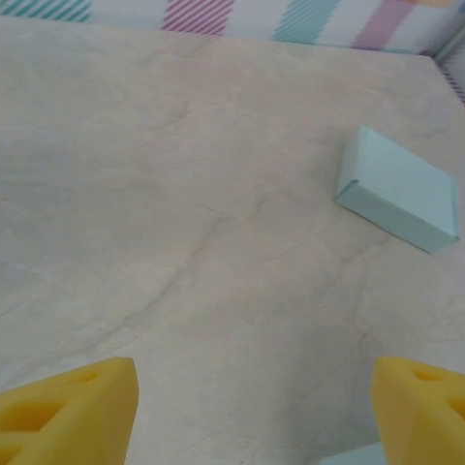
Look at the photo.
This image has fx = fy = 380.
the box at (x=388, y=186) z distance from camera (millimetres) = 445
the box at (x=388, y=186) left-right offset (millimetres; positive means right) = 161
